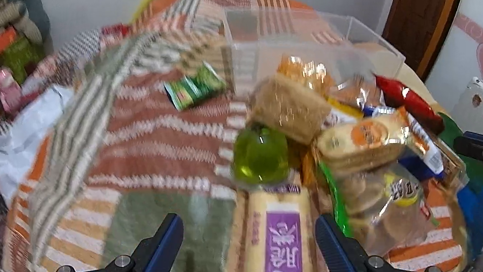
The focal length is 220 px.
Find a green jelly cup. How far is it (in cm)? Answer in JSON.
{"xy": [260, 156], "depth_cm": 17.0}
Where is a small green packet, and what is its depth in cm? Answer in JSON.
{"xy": [196, 89], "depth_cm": 25.1}
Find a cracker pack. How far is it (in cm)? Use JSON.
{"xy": [362, 141], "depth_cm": 15.5}
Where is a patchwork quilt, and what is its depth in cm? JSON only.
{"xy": [148, 156], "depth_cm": 19.3}
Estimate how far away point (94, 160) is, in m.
0.221
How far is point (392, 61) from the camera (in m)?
0.252
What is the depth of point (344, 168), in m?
0.155
